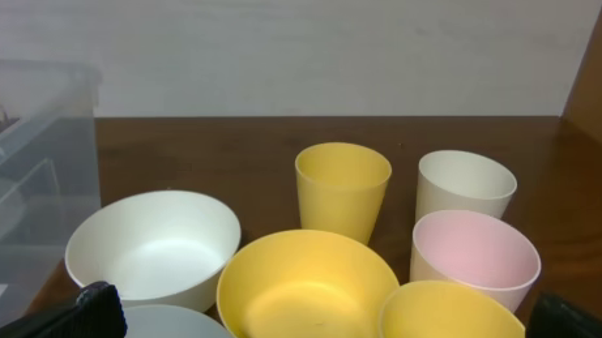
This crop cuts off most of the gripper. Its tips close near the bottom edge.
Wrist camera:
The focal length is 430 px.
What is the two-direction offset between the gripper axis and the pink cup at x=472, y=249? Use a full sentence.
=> The in-plane displacement from the gripper axis to the pink cup at x=472, y=249 amounts to 11.0 cm to the right and 11.0 cm down.
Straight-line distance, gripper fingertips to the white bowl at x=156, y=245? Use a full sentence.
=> The white bowl at x=156, y=245 lies roughly 29.6 cm from the fingertips.
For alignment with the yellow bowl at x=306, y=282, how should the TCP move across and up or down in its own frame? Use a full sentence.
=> To line the gripper up with the yellow bowl at x=306, y=282 in its own frame, it should move 1.1 cm to the left and 15.0 cm down.
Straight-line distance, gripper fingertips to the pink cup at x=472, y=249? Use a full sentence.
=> The pink cup at x=472, y=249 lies roughly 24.1 cm from the fingertips.
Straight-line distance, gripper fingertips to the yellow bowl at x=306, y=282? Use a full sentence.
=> The yellow bowl at x=306, y=282 lies roughly 24.6 cm from the fingertips.
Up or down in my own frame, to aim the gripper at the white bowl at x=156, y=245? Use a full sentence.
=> In the gripper's own frame, pointing straight at the white bowl at x=156, y=245 requires the gripper to move down.
